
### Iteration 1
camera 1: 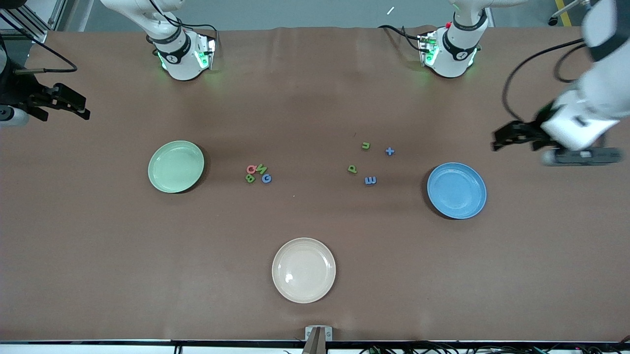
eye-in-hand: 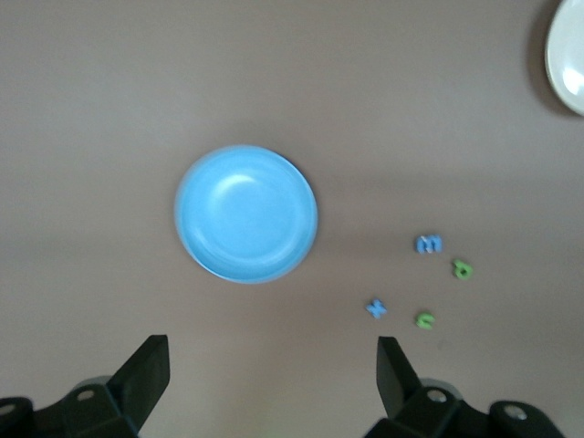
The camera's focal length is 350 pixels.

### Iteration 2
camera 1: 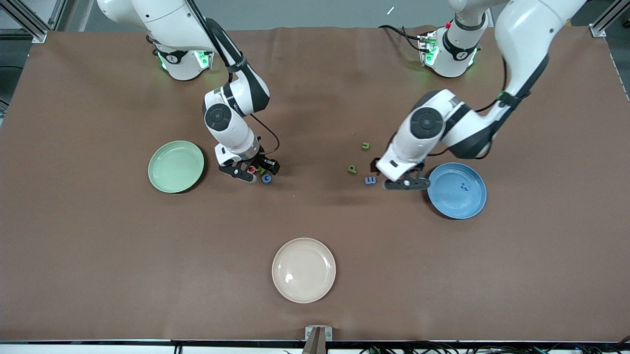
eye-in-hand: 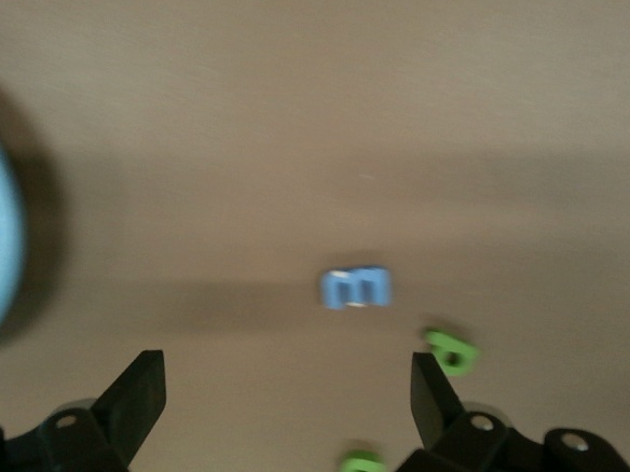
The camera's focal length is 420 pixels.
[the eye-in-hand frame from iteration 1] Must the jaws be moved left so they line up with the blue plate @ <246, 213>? yep
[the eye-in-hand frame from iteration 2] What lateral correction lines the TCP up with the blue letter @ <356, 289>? Approximately 3.6 centimeters to the right.
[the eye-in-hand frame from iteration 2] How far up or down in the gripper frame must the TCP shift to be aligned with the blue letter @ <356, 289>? 1.2 centimeters up relative to the gripper axis.
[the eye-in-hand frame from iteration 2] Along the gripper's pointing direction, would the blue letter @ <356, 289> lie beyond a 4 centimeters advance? yep
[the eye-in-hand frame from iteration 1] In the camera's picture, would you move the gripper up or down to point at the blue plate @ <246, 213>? Up, as the camera sees it.
